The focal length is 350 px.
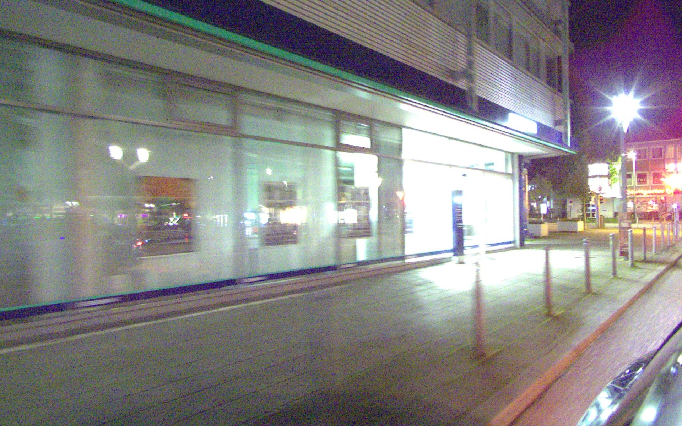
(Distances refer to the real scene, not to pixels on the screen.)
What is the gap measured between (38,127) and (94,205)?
3.42 feet

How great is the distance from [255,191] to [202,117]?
1580 millimetres

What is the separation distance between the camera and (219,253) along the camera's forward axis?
6202mm

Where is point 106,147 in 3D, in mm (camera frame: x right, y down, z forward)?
(-3339, -865, 5112)

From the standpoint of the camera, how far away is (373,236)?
932 cm

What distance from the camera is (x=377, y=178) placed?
29.6 feet

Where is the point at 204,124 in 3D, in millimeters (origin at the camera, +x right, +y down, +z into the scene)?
(-2022, -1252, 5409)

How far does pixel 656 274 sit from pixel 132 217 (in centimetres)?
1017

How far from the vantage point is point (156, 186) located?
214 inches

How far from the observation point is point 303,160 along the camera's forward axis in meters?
7.47

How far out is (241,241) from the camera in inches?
227

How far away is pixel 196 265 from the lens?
5972mm

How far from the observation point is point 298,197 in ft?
23.6

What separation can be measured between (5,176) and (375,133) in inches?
248

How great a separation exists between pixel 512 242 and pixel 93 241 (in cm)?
1280

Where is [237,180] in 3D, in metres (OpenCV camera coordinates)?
(-1.82, -0.50, 6.45)

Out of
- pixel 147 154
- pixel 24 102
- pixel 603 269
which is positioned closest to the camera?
pixel 24 102

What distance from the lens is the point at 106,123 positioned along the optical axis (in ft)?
16.8

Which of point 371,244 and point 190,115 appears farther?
point 371,244

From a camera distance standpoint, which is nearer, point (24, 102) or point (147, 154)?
point (24, 102)

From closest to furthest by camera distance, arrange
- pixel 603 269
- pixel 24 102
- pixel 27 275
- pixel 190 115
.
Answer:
pixel 24 102
pixel 27 275
pixel 190 115
pixel 603 269

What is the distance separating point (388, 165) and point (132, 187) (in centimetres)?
581
